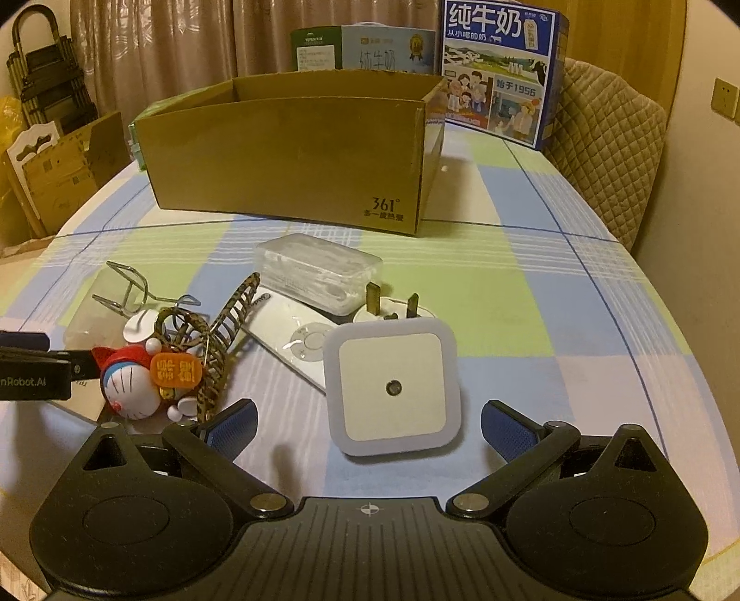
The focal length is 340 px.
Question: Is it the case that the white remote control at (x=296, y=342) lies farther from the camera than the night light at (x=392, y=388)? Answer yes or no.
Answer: yes

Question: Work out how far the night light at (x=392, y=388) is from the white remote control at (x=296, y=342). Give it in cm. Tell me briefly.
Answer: Best guess: 7.7 cm.

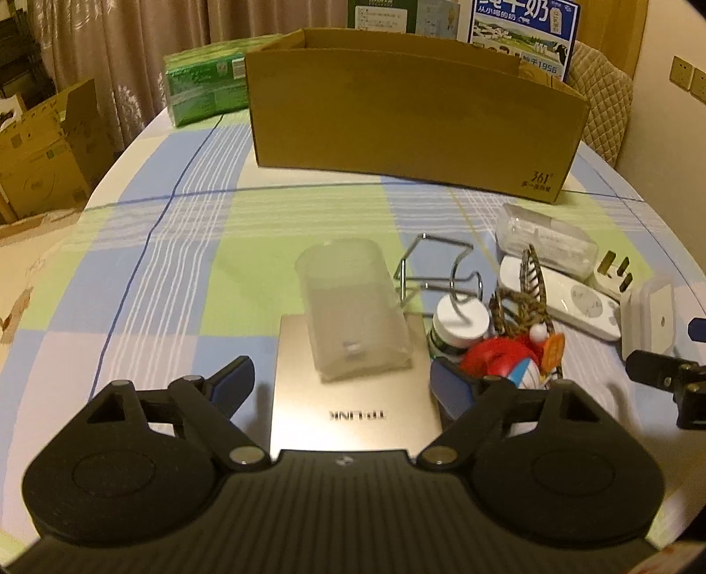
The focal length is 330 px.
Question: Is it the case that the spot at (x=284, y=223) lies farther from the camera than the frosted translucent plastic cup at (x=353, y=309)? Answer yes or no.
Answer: yes

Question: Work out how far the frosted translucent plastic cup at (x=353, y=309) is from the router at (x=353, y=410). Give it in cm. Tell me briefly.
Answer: Best guess: 5.2 cm.

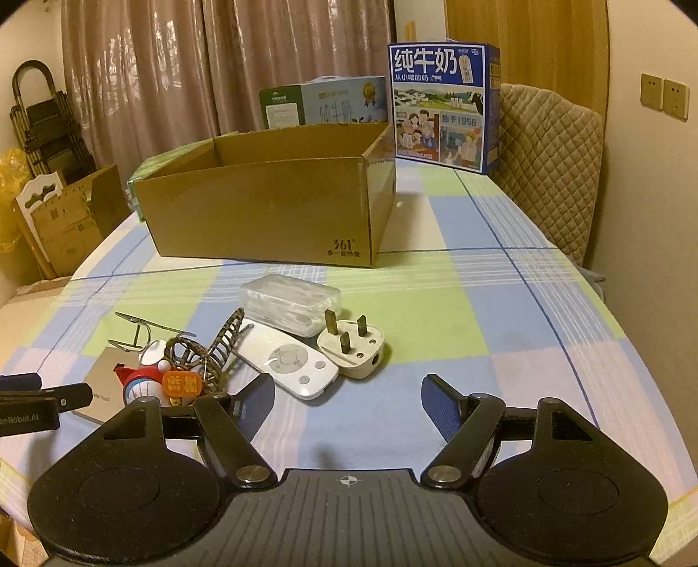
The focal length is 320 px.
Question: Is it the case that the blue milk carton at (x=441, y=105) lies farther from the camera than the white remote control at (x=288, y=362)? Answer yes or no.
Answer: yes

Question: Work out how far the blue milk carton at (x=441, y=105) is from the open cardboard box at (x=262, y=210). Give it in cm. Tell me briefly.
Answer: Best guess: 46.5 cm.

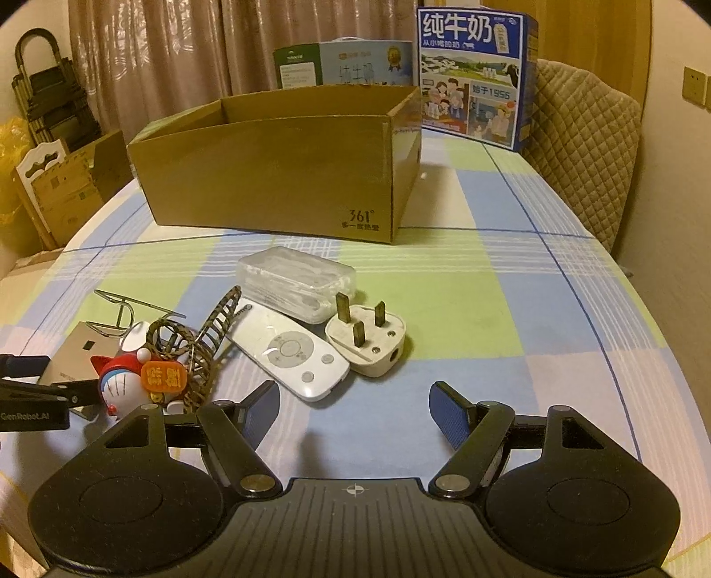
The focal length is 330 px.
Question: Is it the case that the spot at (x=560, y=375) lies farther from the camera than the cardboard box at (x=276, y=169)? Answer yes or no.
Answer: no

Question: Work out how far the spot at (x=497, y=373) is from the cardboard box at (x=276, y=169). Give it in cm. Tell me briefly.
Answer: Best guess: 26.2 cm.

